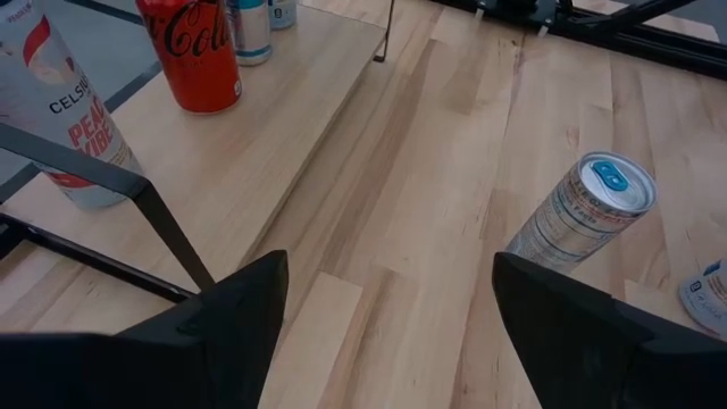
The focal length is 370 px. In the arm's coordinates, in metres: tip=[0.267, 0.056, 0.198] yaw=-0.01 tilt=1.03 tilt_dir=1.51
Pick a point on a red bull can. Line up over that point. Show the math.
Red bull can: at (602, 197)
Spot straight below the gripper: below the picture
Offset right in the picture ≈ 0.150 m
Offset up in the picture ≈ 0.103 m
Picture right, in the arm's axes = (cos(yaw), sin(yaw)) = (cos(-0.01), sin(-0.01)) = (1.000, -0.010)
Picture up, in the arm's axes = (-sin(yaw), cos(yaw)) = (0.010, 1.000)
Move = offset right × picture right + offset up × picture up = 0.150 × (1.000, -0.010) + 0.103 × (0.010, 1.000) = (0.151, 0.101) m
Target = tip + move = (0.267, 0.056) + (0.151, 0.101) = (0.418, 0.157) m
Length of the move = √(0.151² + 0.101²) = 0.182 m
Lined up already (within 0.02 m)? 0.182 ≥ 0.02, so no
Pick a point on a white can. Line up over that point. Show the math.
White can: at (51, 106)
Spot straight below the gripper: below the picture
Offset right in the picture ≈ -0.195 m
Offset up in the picture ≈ 0.131 m
Picture right, in the arm's axes = (cos(yaw), sin(yaw)) = (cos(-0.01), sin(-0.01)) = (1.000, -0.010)
Picture up, in the arm's axes = (-sin(yaw), cos(yaw)) = (0.010, 1.000)
Move = offset right × picture right + offset up × picture up = -0.195 × (1.000, -0.010) + 0.131 × (0.010, 1.000) = (-0.194, 0.133) m
Target = tip + move = (0.267, 0.056) + (-0.194, 0.133) = (0.073, 0.189) m
Length of the move = √((-0.194)² + 0.133²) = 0.235 m
Lined up already (within 0.02 m)? 0.235 ≥ 0.02, so no
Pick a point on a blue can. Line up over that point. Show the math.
Blue can: at (286, 22)
Spot straight below the gripper: below the picture
Offset right in the picture ≈ -0.101 m
Offset up in the picture ≈ 0.418 m
Picture right, in the arm's axes = (cos(yaw), sin(yaw)) = (cos(-0.01), sin(-0.01)) = (1.000, -0.010)
Picture up, in the arm's axes = (-sin(yaw), cos(yaw)) = (0.010, 1.000)
Move = offset right × picture right + offset up × picture up = -0.101 × (1.000, -0.010) + 0.418 × (0.010, 1.000) = (-0.097, 0.419) m
Target = tip + move = (0.267, 0.056) + (-0.097, 0.419) = (0.170, 0.475) m
Length of the move = √((-0.097)² + 0.419²) = 0.430 m
Lined up already (within 0.02 m)? 0.430 ≥ 0.02, so no
